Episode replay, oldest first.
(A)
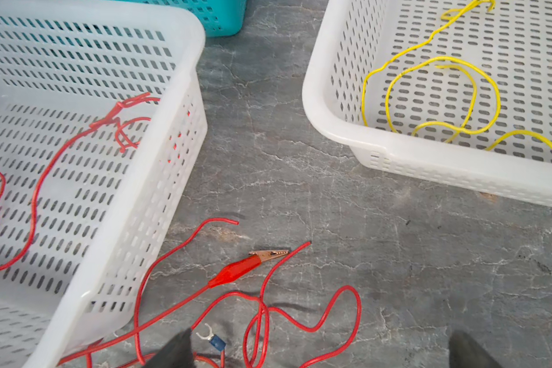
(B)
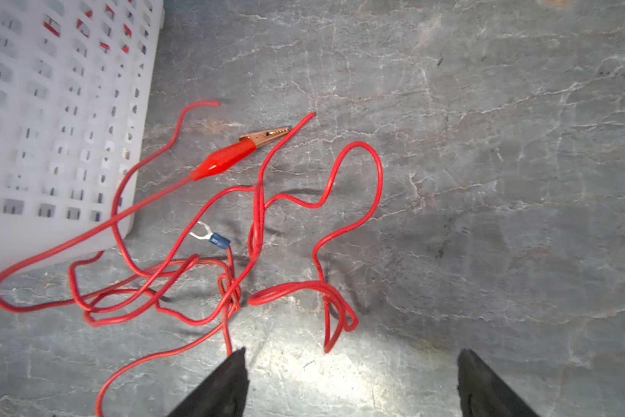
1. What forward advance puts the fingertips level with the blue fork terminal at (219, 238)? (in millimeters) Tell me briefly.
Approx. 81mm.
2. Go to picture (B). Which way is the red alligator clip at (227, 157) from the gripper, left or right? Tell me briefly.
Left, judging by the image.
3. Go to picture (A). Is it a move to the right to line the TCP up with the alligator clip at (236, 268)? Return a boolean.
false
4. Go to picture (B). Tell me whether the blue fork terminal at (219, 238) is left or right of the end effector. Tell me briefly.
For the blue fork terminal at (219, 238), it's left.
